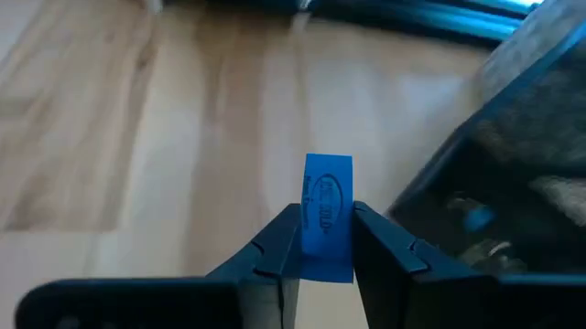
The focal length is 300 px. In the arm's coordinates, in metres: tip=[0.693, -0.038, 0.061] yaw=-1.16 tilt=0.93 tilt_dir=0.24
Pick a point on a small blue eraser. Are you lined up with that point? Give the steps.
Small blue eraser: at (329, 217)
Going straight down, the gripper lands at: (328, 216)
Gap right in the picture ~ -0.003 m
Gap up in the picture ~ -0.005 m
Picture right, in the arm's axes = (cos(yaw), sin(yaw)) = (cos(-1.16), sin(-1.16)) = (0.399, -0.917)
Picture up, in the arm's axes = (-sin(yaw), cos(yaw)) = (0.917, 0.399)
Move = gap right * picture right + gap up * picture up = -0.003 * (0.399, -0.917) + (-0.005) * (0.917, 0.399) = (-0.006, 0.001) m
Target = tip + move = (0.693, -0.038) + (-0.006, 0.001) = (0.687, -0.037) m
Distance to move = sqrt((-0.006)**2 + 0.001**2) = 0.006 m
Lined up (within 0.02 m)? 0.006 < 0.02, so yes
